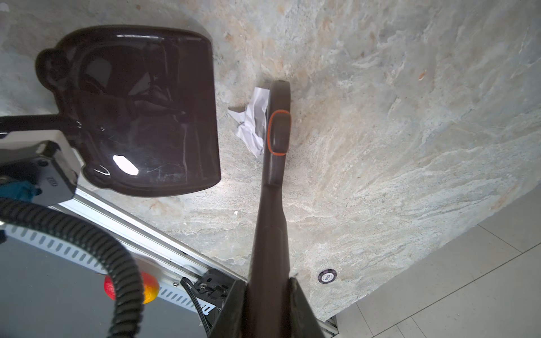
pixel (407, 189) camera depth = 32.2 centimeters
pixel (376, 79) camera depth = 23.7 centimeters
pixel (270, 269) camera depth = 8.7 centimeters
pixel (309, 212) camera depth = 32.0 centimeters
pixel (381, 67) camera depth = 23.1 centimeters
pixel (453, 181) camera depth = 32.4 centimeters
